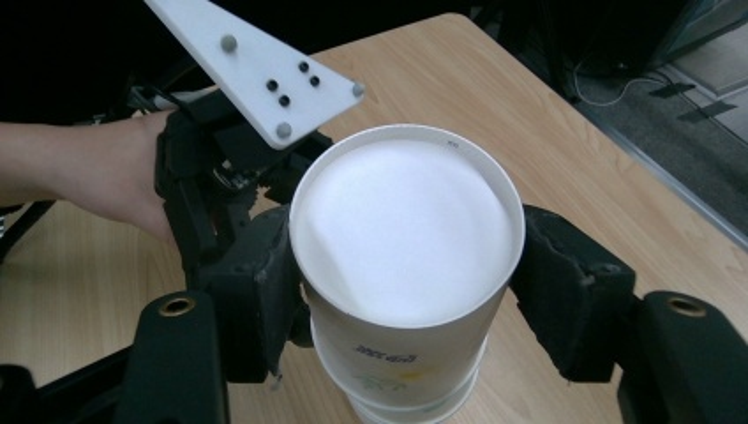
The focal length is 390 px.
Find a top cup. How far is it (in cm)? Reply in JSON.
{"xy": [406, 265], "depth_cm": 8.3}
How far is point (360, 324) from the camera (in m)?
0.08
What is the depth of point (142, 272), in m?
0.34
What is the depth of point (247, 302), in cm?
6.8
